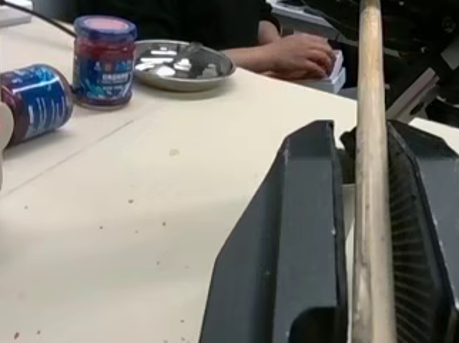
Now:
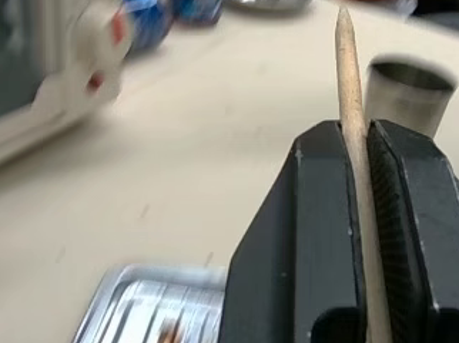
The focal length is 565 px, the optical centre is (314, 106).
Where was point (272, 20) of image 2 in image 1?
[191, 98]
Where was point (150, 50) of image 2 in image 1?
[47, 136]
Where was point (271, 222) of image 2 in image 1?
on the gripper
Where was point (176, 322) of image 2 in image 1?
out of view
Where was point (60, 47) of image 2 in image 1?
out of view
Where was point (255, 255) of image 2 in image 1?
on the gripper
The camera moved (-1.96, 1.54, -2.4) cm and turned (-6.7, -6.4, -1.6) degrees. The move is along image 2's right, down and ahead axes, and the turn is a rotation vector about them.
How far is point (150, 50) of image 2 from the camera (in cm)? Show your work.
Same point in image 1: (47, 136)
Lens distortion: small
With the camera's turn undone = (47, 136) rotated by (6.7, 6.4, 1.6) degrees = (121, 64)
Parallax in x = 121 - 150 = -29 px
Pixels from centre = 121 - 314 = -193 px
Depth = (focal length * move right - pixels from centre * move ahead) / parallax = (565 * (-1.96) - (-193) * (-2.4)) / (-29) = (-1107.4 - 463.2) / (-29) = -1570.6 / (-29) = 54.2 cm
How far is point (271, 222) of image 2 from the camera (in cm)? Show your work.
Same point in image 1: it moves with the camera, so can't triangulate
Estimated depth ~ 7.1 cm
